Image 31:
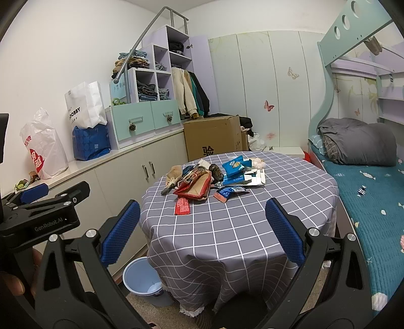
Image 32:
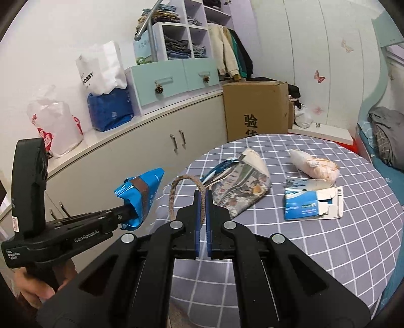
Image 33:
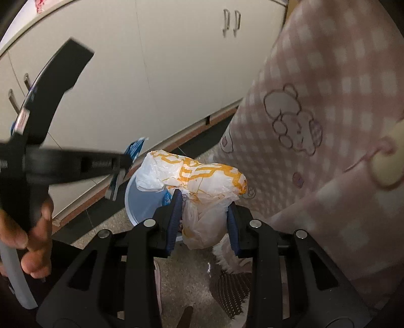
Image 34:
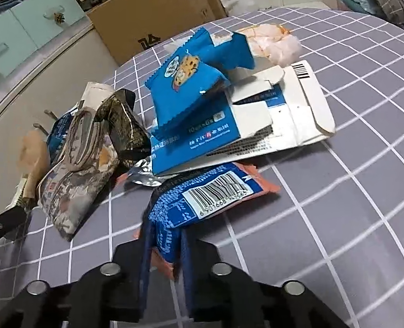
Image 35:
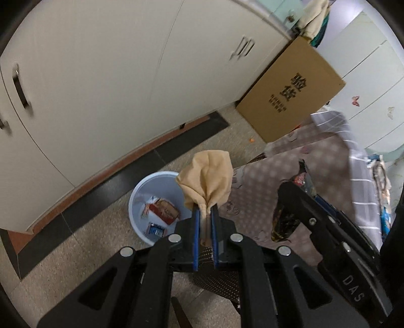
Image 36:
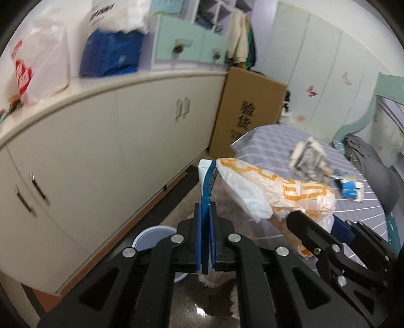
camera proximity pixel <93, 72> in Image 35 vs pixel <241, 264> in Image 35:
pixel <241, 264> in Image 35
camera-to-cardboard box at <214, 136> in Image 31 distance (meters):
1.307
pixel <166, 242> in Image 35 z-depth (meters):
0.075
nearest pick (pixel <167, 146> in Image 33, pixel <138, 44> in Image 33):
pixel <138, 44> in Image 33
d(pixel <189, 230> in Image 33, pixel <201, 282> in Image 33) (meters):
0.549
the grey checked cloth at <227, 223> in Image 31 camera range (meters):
0.292
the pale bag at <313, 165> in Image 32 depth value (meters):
0.261
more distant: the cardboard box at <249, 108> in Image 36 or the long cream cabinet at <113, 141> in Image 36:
cardboard box
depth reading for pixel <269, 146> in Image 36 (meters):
0.347
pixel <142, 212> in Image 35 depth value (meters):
0.628
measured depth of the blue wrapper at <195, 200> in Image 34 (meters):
0.125
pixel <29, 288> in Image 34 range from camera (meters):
0.056
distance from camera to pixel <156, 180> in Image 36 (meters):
0.895
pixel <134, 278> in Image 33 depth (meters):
0.041
